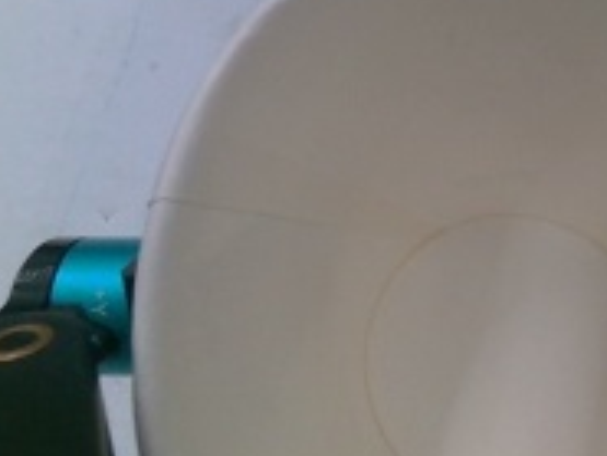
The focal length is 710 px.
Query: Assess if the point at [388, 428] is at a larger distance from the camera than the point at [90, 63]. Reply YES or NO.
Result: NO
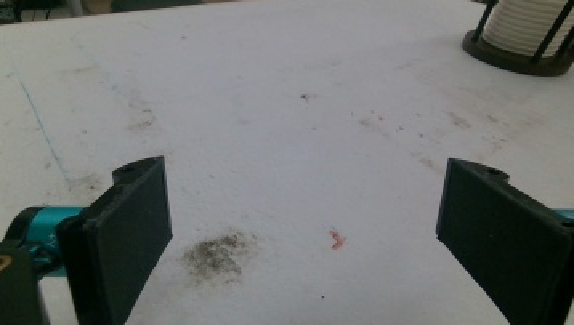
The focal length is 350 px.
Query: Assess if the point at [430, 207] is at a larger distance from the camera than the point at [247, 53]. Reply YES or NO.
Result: NO
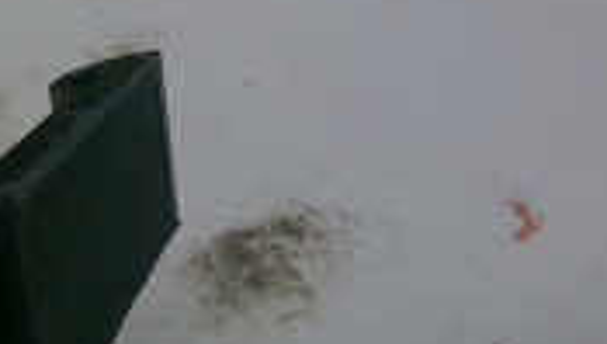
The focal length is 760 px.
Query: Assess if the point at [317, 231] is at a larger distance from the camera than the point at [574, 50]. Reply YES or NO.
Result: NO
